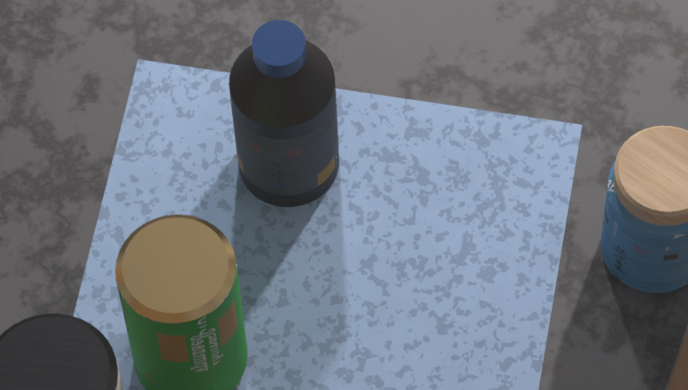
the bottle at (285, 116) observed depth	1.58 metres
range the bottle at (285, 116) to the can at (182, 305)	0.14 metres
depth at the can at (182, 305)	1.51 metres
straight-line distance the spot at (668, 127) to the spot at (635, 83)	0.13 metres
